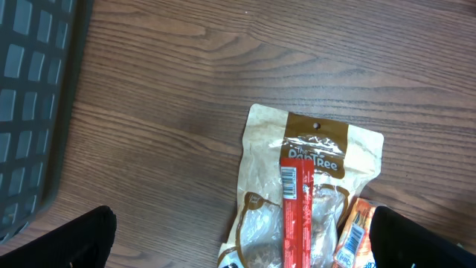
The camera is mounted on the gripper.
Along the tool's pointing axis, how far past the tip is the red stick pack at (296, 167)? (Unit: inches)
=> 5.4 inches.
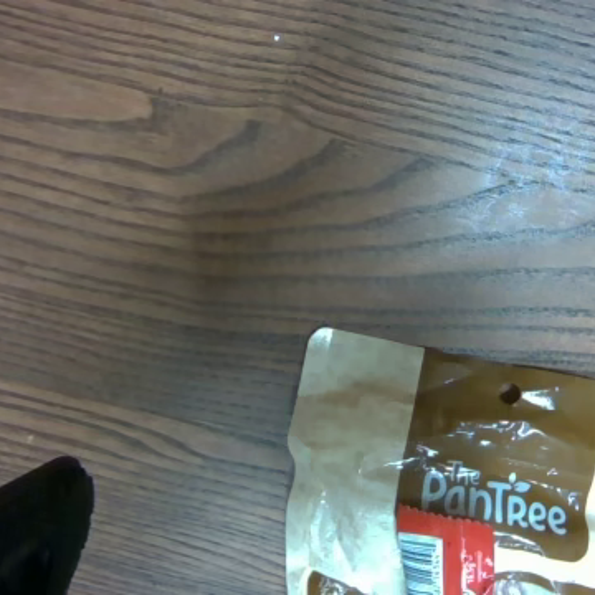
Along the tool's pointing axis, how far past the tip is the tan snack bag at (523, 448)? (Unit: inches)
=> 3.1 inches.
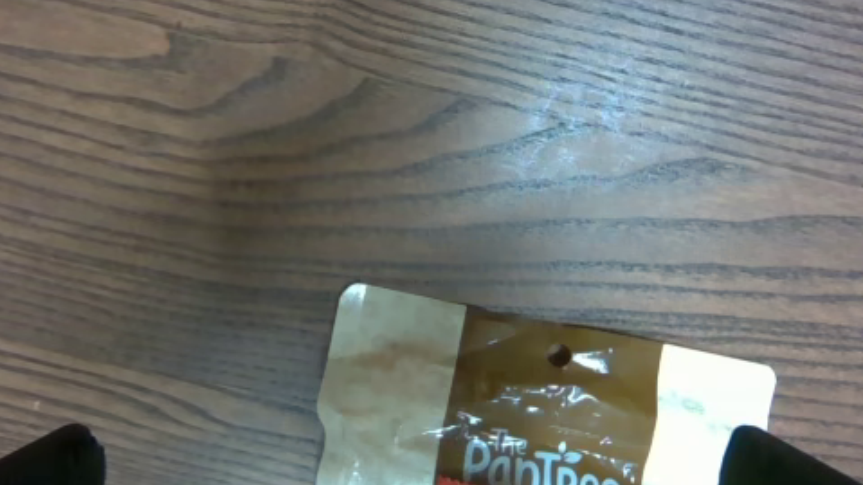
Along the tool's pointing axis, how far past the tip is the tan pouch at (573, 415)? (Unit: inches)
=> 3.1 inches.
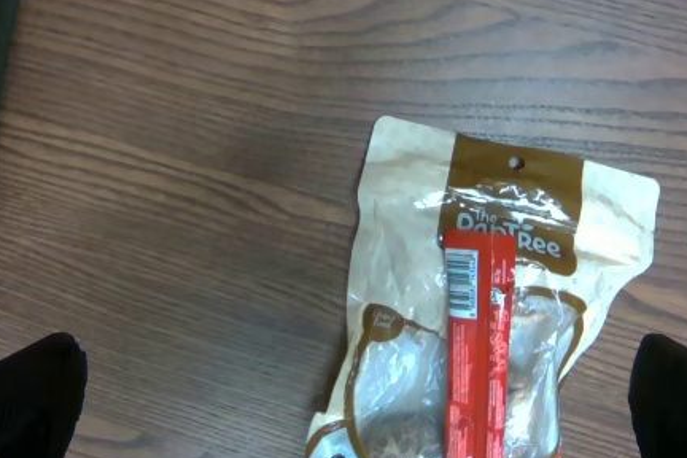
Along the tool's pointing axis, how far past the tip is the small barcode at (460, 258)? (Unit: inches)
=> 5.4 inches.
